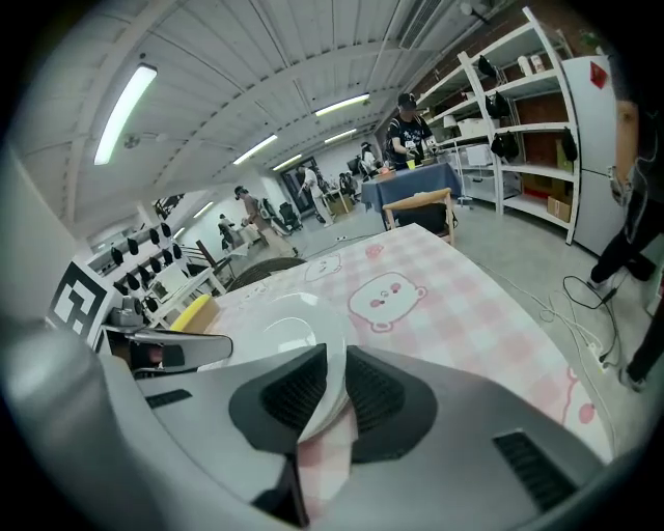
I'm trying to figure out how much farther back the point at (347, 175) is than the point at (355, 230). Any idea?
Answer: 77.9 in
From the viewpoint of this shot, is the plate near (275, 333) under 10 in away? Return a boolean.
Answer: true
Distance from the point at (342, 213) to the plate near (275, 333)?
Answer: 190.8 in
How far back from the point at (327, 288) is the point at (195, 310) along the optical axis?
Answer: 2.0 in
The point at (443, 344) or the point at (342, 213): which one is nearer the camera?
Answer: the point at (443, 344)
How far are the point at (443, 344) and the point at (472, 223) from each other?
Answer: 87.2 in
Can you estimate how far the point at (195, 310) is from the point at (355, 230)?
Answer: 110.7 in
